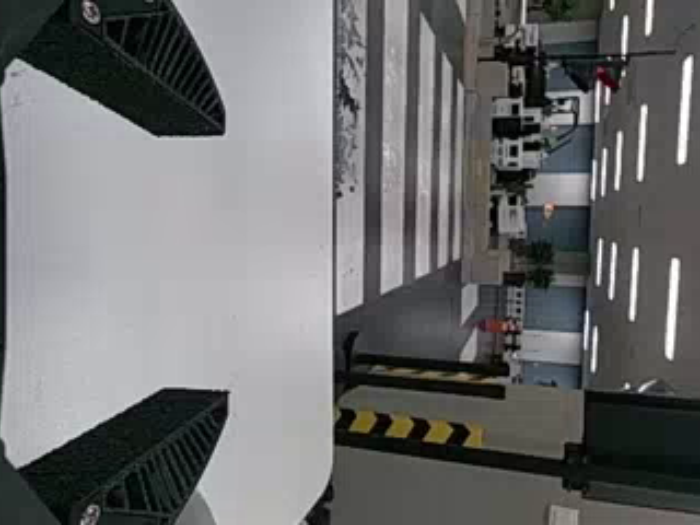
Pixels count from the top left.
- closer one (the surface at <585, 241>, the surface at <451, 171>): The surface at <451, 171>.
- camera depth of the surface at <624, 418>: 1.32 metres.
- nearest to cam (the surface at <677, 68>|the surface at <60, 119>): The surface at <60, 119>.
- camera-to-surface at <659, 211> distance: 6.17 metres.
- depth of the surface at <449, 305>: 5.66 metres.
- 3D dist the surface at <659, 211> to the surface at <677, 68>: 1.86 metres.
